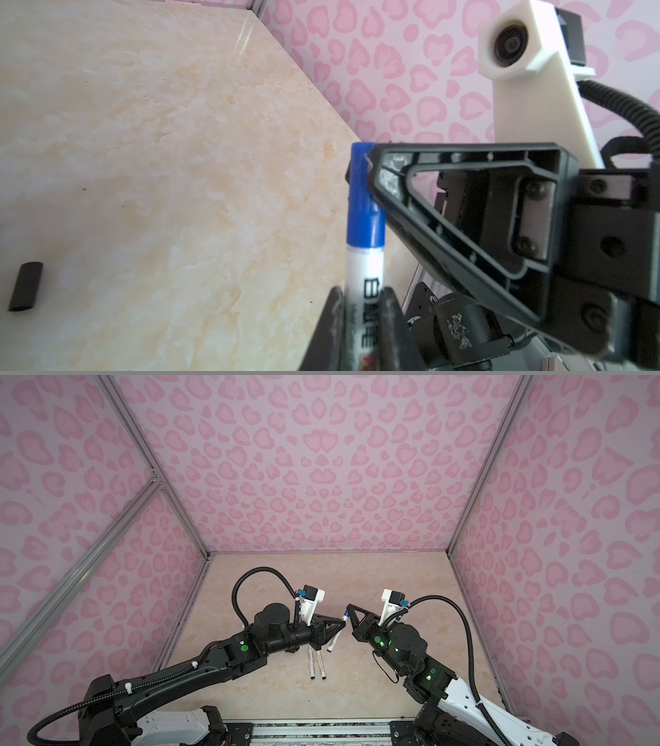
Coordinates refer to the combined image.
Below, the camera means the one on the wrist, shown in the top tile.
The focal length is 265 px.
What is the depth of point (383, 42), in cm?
63.0
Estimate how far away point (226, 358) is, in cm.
28.2
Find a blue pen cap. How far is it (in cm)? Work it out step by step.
Pixel: (362, 209)
Endpoints: (365, 248), (367, 143)
Span in pixels = √((367 - 365)² + (248 - 143)²) = 105 px
True span ≈ 3.4 cm
Depth = focal length × true span / span in pixels = 265 × 3.4 / 105 = 8.6 cm
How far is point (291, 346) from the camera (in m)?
0.324
